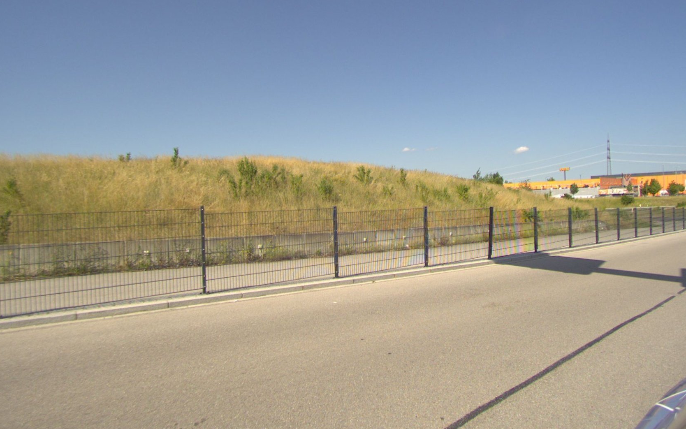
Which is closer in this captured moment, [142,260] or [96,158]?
[142,260]

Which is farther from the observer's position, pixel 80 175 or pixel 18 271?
pixel 80 175

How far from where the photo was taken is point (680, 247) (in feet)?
48.3

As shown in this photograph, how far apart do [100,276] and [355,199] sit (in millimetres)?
15277

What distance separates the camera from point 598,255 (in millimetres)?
12007

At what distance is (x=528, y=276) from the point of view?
28.0 ft

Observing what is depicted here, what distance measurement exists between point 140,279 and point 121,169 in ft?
39.1

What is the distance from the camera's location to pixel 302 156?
33.7m

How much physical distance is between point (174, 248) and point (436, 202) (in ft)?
62.0

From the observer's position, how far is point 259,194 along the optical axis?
63.8 ft

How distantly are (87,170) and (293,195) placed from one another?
9468 millimetres

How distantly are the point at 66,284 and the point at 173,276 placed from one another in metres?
1.93

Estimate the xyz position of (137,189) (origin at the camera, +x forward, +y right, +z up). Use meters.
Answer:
(16.31, -8.22, 0.98)

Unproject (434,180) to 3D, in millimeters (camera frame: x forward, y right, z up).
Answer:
(32800, 7380, 2666)

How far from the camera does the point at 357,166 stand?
32.9 m

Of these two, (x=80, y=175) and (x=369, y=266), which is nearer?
(x=369, y=266)

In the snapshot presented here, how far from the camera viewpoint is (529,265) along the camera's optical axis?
10104 millimetres

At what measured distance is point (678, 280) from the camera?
8199mm

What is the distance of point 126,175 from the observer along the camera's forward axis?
708 inches

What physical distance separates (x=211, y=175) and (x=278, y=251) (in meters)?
11.9

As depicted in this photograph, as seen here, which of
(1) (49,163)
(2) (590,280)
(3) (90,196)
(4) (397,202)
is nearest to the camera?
(2) (590,280)

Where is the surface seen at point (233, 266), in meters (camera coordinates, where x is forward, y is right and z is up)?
(10.47, -2.80, -1.28)

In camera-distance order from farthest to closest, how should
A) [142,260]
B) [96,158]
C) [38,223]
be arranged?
[96,158] → [38,223] → [142,260]
